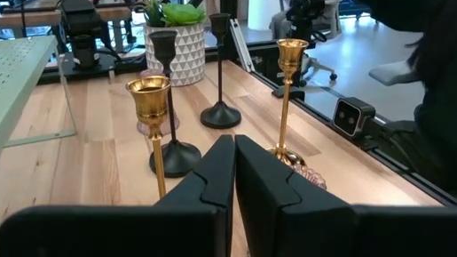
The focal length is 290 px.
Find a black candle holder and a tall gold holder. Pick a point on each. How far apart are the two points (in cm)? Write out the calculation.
Black candle holder: pixel (221, 117), depth ≈ 46.9 cm
Tall gold holder: pixel (148, 88), depth ≈ 20.9 cm
Difference across the image ≈ 7.4 cm
Depth difference = 46.9 - 20.9 = 26.0 cm
Distance = sqrt(difference across the image^2 + depth difference^2) = sqrt(7.4^2 + 26.0^2) = 27.0 cm
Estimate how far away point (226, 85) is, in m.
0.624
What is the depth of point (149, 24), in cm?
60.1
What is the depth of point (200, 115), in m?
0.489
